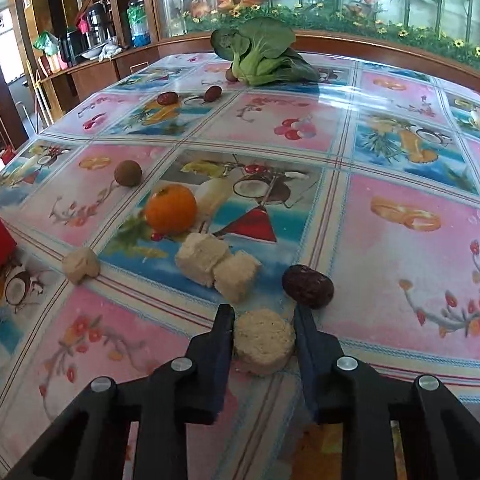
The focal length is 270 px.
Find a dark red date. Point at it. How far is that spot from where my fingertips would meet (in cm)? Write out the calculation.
Where the fingertips would meet: at (265, 317), depth ≈ 12.9 cm
Dark red date: at (307, 286), depth ≈ 12.5 cm
Ahead = object depth - fingertip depth = 12.5 - 12.9 = -0.4 cm
Right of the fingertips ≈ 1.9 cm
Down from the fingertips ≈ -1.5 cm
Total distance = sqrt(ahead^2 + right^2 + down^2) = sqrt((-0.4)^2 + 1.9^2 + (-1.5)^2) = 2.5 cm
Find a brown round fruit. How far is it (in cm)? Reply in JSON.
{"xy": [127, 173], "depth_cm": 19.3}
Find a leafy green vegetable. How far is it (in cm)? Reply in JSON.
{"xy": [260, 53], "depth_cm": 30.2}
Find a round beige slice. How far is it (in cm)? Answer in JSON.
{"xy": [265, 348], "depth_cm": 10.4}
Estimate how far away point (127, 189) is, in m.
0.20
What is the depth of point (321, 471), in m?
0.08
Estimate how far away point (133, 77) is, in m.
0.43
